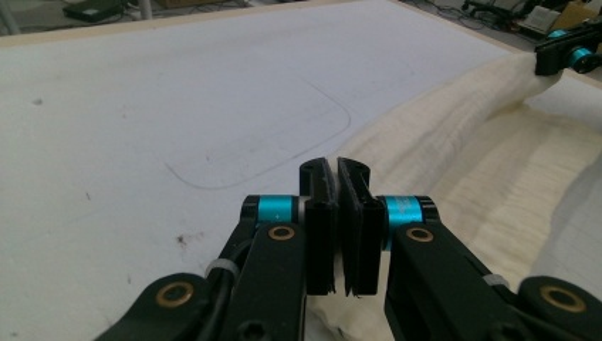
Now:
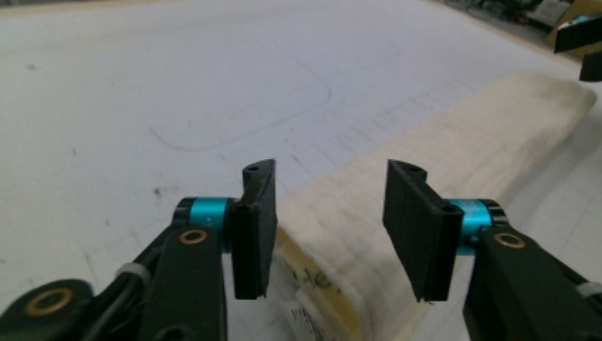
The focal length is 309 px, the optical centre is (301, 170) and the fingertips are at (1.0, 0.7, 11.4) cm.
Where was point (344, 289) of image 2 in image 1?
out of view
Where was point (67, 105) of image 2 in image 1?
[78, 143]
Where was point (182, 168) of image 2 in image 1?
[205, 211]
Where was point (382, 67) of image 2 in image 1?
[397, 87]
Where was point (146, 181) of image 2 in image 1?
[168, 227]
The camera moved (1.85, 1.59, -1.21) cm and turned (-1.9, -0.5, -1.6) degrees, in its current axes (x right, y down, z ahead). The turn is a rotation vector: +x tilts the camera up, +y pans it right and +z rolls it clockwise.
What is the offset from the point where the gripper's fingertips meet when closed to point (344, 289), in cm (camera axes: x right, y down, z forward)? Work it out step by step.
In image 1: out of view, so can't triangulate
Depth by eye ≈ 10.7 cm
Right of the camera = (x - centre x) * depth / focal length = (344 - 301) * 10.7 / 309 = 1.5 cm
Down from the camera = (y - centre y) * depth / focal length = (289 - 170) * 10.7 / 309 = 4.1 cm
Offset = (right, down, depth) - fingertips = (1.5, 4.1, 10.7) - (1.0, 0.7, 11.4) = (0.5, 3.4, -0.7) cm
Would closing now pinch that exact spot? no
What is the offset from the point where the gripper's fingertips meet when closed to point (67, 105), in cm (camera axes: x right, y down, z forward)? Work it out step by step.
In image 1: (78, 143)
Lens distortion: small
With the camera's turn undone = (78, 143) rotated by (1.9, 0.5, 1.6) degrees = (82, 127)
Disparity in y = 127 - 105 = 22 px
Pixels from centre = 127 - 170 = -43 px
Depth = (focal length * move down - pixels from centre * move ahead) / disparity = (309 * 1.59 - (-43) * (-1.21)) / 22 = (491.31 - 52.03) / 22 = 439.28 / 22 = 20.0 cm
Right of the camera ≈ -15.3 cm
Down from the camera ≈ -4.2 cm
Offset = (right, down, depth) - fingertips = (-15.3, -4.2, 20.0) - (1.0, 0.7, 11.4) = (-16.3, -4.9, 8.6) cm
Would closing now pinch that exact spot? no
